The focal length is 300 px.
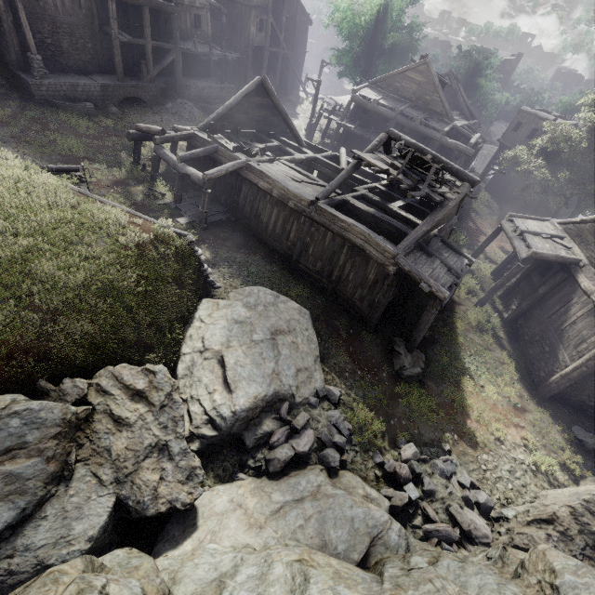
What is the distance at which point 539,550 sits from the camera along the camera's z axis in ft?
21.1

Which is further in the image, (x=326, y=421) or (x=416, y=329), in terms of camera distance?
(x=416, y=329)

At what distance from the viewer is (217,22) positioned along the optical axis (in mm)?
29984

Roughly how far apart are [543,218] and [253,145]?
17.9 metres

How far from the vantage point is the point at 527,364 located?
15195 millimetres

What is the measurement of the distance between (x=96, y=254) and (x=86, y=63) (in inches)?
885

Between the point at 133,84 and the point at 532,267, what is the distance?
29480 mm

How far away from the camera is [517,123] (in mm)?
28938

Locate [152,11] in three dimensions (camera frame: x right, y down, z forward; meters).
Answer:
(-11.01, -21.64, 22.52)

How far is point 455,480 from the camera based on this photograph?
31.2 feet

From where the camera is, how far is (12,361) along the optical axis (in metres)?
6.42

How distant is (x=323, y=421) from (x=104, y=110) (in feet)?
82.1

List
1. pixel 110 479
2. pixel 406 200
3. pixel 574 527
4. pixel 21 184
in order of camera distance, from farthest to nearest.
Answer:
pixel 406 200 > pixel 21 184 > pixel 574 527 > pixel 110 479

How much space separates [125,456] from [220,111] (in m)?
18.3

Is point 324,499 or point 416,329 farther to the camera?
point 416,329

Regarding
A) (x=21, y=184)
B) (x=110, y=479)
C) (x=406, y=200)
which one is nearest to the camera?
(x=110, y=479)

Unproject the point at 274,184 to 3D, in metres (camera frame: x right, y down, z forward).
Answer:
(-1.12, -5.57, 14.66)

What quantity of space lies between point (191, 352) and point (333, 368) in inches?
211

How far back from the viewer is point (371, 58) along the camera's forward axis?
3456 centimetres

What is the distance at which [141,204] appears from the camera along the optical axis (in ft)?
51.7

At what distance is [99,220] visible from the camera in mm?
9242

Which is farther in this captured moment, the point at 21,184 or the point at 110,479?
the point at 21,184

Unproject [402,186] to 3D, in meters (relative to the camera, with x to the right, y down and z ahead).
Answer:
(4.29, -4.56, 12.21)
